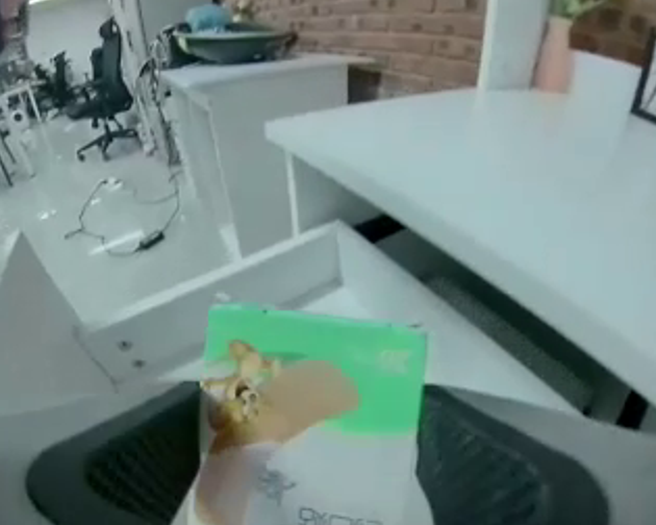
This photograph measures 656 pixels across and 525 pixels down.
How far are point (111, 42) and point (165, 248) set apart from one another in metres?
2.25

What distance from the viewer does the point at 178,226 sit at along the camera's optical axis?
1490mm

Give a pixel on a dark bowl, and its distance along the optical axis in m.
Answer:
(225, 42), 0.803 m

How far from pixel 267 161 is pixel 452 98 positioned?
27.12 inches

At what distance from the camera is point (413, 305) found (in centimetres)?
27.5

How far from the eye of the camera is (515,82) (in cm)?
47.8

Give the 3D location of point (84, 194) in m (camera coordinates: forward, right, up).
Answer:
(1.739, -1.621, 0.418)

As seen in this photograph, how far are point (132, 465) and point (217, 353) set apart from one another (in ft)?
0.14

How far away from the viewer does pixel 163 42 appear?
95.4cm

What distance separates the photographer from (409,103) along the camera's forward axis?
33.9cm

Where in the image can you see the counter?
(644,255)

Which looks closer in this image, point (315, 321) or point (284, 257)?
point (315, 321)

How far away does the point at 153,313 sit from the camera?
0.25m

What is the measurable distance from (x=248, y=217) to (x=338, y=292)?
29.65 inches

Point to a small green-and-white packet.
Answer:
[311, 469]

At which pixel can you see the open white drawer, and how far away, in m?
(190,296), 0.266 m

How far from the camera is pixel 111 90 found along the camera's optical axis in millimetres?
1958

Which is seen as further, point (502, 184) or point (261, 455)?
point (502, 184)

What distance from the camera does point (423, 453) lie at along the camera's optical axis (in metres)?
0.09

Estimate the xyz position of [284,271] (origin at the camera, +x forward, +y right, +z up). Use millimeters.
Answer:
(315, -44, -10)

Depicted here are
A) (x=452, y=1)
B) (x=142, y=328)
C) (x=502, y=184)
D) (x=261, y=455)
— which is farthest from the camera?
(x=452, y=1)
